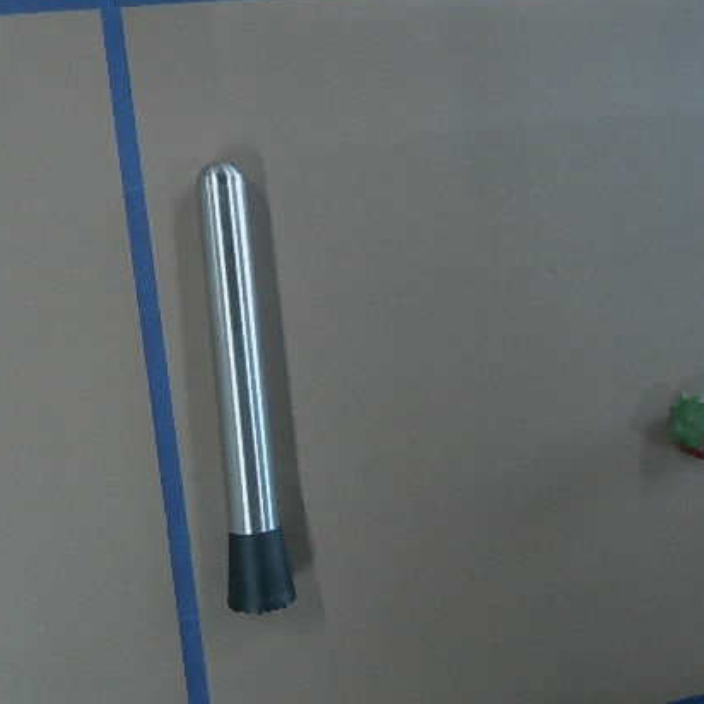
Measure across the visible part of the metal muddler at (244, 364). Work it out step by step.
Actual size: about 20.8 cm
Edges: (230, 164), (263, 610)
Apparent size = sqrt((263 - 230)^2 + (610 - 164)^2) = 447 px
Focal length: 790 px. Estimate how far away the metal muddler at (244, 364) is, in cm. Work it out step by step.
Depth = focal length * actual size / apparent size = 790 * 20.8 / 447 = 36.8 cm
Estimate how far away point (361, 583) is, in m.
0.395
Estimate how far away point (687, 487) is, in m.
0.424
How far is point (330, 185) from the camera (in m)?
0.398
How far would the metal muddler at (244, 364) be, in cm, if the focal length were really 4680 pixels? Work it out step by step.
Depth = focal length * actual size / apparent size = 4680 * 20.8 / 447 = 217.8 cm
